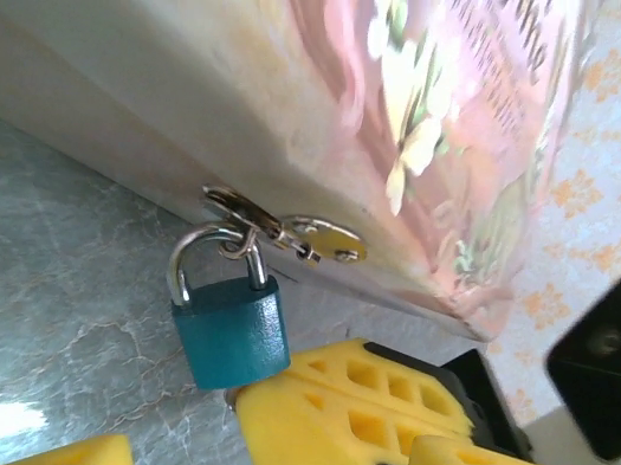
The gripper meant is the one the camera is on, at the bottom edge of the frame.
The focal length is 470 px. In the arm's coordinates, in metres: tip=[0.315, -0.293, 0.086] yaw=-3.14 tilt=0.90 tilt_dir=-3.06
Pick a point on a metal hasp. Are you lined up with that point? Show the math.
Metal hasp: at (288, 234)
Where the gripper would land if lowered vertically: (77, 347)
Error right in the image ≈ 0.016 m
Error up in the image ≈ 0.041 m
Image right, in the arm's axes = (cos(yaw), sin(yaw)) = (cos(-3.14), sin(-3.14)) = (-1.000, -0.002)
Image up, in the arm's axes = (-sin(yaw), cos(yaw)) = (0.002, -1.000)
Move = error right × image right + error up × image up = 0.016 × (-1.000, -0.002) + 0.041 × (0.002, -1.000) = (-0.016, -0.041) m
Target = tip + move = (0.315, -0.293) + (-0.016, -0.041) = (0.299, -0.334) m
Length of the move = √((-0.016)² + (-0.041)²) = 0.044 m
Lined up (within 0.02 m)? 0.044 ≥ 0.02, so no
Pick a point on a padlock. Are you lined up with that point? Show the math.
Padlock: at (232, 337)
Where the gripper would land if lowered vertically: (77, 347)
Error right in the image ≈ 0.011 m
Error up in the image ≈ 0.016 m
Image right, in the arm's axes = (cos(yaw), sin(yaw)) = (cos(-3.14), sin(-3.14)) = (-1.000, -0.002)
Image up, in the arm's axes = (-sin(yaw), cos(yaw)) = (0.002, -1.000)
Move = error right × image right + error up × image up = 0.011 × (-1.000, -0.002) + 0.016 × (0.002, -1.000) = (-0.011, -0.016) m
Target = tip + move = (0.315, -0.293) + (-0.011, -0.016) = (0.304, -0.309) m
Length of the move = √((-0.011)² + (-0.016)²) = 0.019 m
Lined up (within 0.02 m)? 0.019 < 0.02, so yes
